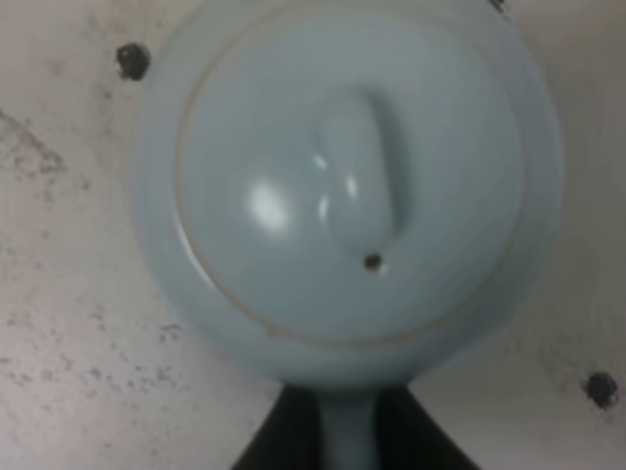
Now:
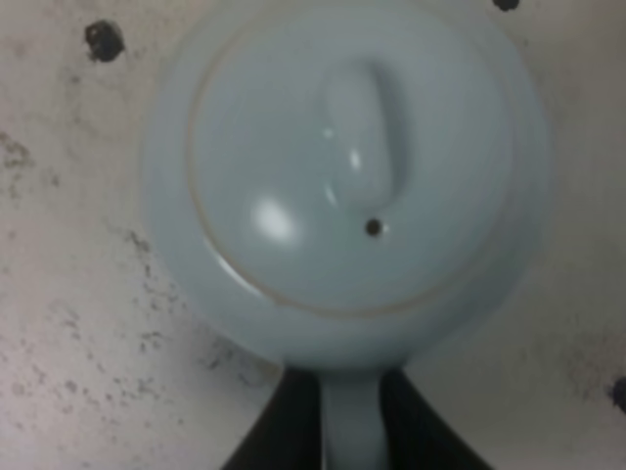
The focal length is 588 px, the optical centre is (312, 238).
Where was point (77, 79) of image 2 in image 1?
[109, 95]
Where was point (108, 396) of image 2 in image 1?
[129, 382]
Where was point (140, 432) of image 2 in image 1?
[158, 416]
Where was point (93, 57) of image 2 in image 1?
[123, 75]
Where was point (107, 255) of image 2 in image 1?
[131, 253]
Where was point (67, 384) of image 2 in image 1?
[93, 371]
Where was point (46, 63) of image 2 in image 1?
[80, 79]
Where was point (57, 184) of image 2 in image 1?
[87, 189]
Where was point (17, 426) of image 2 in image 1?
[45, 409]
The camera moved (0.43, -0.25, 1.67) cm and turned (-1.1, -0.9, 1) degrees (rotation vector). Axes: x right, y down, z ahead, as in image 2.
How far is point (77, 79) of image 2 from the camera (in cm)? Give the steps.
Same point in image 1: (109, 95)
Lens distortion: small
Without the rotation = (109, 95) rotated by (1.1, 0.9, -1) degrees = (116, 87)
Parallax in x = 116 − 77 = 39 px
Pixels from centre = 116 − 312 = -196 px
Depth = (focal length × move right − pixels from centre × move ahead) ÷ parallax = (588 × 0.43 − (-196) × 1.67) ÷ 39 = (252.84 − (-327.32)) ÷ 39 = 580.16 ÷ 39 = 14.9 cm
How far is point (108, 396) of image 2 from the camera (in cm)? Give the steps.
Same point in image 1: (129, 382)
Lens distortion: small
Without the rotation = (129, 382) rotated by (1.1, 0.9, -1) degrees = (142, 372)
Parallax in x = 142 − 108 = 34 px
Pixels from centre = 142 − 312 = -170 px
Depth = (focal length × move right − pixels from centre × move ahead) ÷ parallax = (588 × 0.43 − (-170) × 1.67) ÷ 34 = (252.84 − (-283.9)) ÷ 34 = 536.74 ÷ 34 = 15.8 cm
